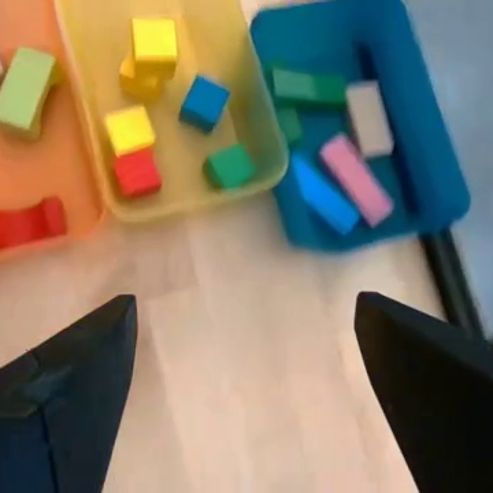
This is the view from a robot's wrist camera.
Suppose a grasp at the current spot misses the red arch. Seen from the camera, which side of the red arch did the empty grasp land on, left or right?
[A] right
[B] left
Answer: A
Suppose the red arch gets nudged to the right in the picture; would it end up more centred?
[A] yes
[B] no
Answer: A
